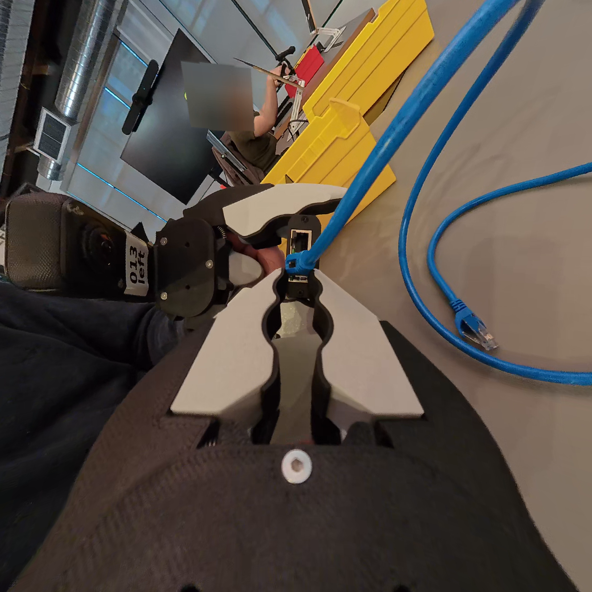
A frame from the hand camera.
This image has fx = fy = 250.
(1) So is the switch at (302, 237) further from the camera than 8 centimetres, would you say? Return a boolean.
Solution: True
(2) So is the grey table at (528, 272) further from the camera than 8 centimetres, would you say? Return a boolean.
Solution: True
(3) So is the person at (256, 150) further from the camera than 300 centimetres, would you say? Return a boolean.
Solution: False
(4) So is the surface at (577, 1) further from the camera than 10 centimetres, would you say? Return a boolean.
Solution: True
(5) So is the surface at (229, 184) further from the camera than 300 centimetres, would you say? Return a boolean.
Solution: True
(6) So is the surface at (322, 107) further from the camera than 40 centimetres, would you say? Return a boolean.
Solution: True
